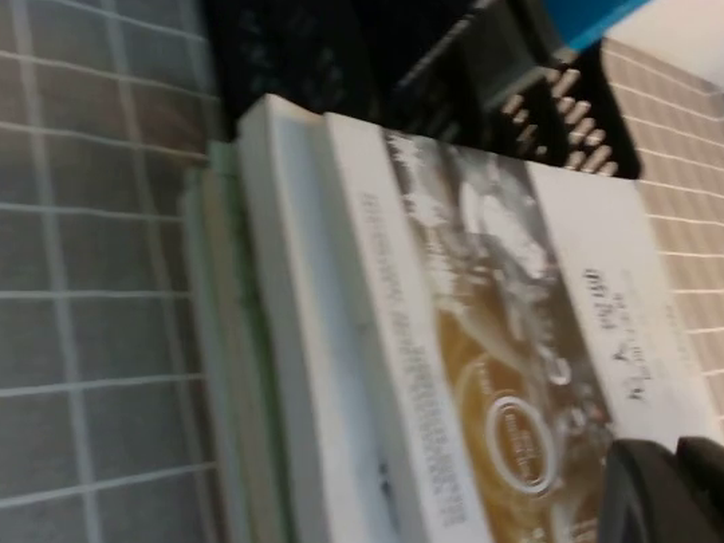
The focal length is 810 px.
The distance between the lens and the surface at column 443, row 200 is 355 millimeters.
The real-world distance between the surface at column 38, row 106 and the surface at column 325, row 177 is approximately 151 millimeters.
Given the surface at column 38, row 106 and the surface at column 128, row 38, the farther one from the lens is the surface at column 128, row 38.
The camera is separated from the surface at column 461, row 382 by 306 millimeters.
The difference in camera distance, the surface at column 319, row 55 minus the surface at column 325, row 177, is 92 millimeters.
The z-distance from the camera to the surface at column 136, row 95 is 420 millimeters.
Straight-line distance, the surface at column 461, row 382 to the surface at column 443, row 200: 88 millimeters.
